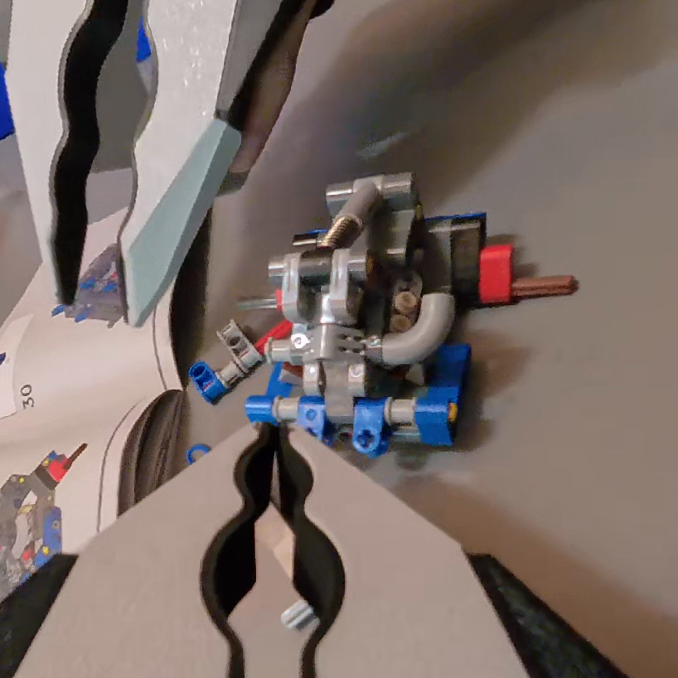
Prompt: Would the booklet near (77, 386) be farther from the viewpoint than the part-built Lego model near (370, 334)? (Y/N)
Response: Y

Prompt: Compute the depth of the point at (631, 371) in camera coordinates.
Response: 17.4 cm

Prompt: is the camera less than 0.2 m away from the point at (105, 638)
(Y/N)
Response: Y

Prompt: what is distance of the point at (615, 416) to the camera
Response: 16.8 cm

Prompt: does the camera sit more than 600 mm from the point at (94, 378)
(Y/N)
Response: N

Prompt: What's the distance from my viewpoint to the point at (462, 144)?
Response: 25.8 cm

